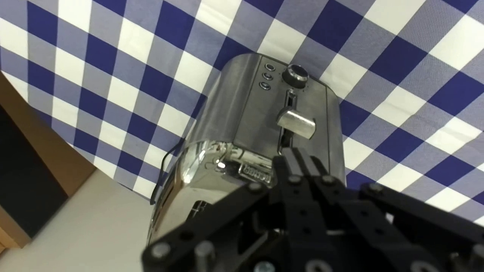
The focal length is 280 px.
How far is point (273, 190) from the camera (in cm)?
12.9
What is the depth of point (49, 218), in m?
0.818
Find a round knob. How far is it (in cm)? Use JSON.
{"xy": [295, 76], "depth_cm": 28.4}
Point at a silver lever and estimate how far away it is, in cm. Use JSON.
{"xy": [296, 123], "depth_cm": 21.5}
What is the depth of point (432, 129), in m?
0.343
